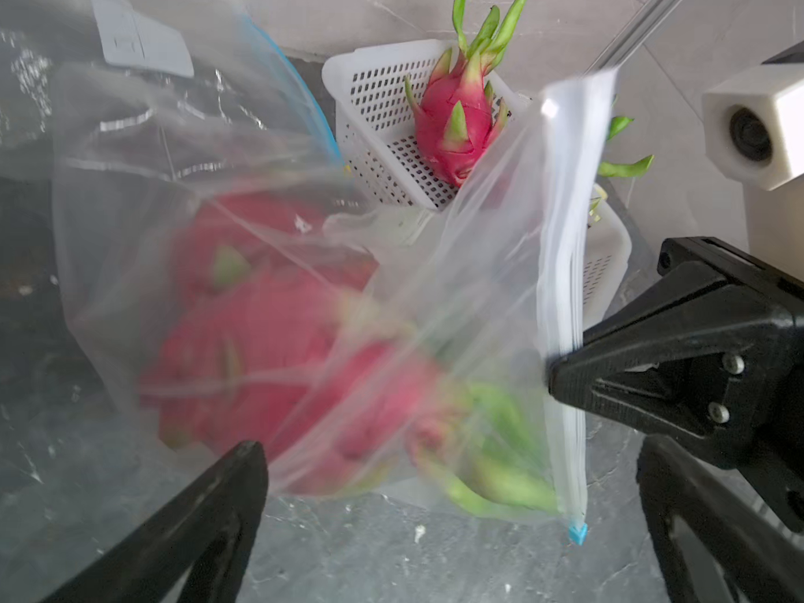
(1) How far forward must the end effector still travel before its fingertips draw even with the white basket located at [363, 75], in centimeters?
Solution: 37.3cm along the approach axis.
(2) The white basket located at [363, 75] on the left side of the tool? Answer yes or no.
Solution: yes
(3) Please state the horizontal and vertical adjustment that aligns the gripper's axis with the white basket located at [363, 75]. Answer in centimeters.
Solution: Go 9.3cm left and 5.3cm up.
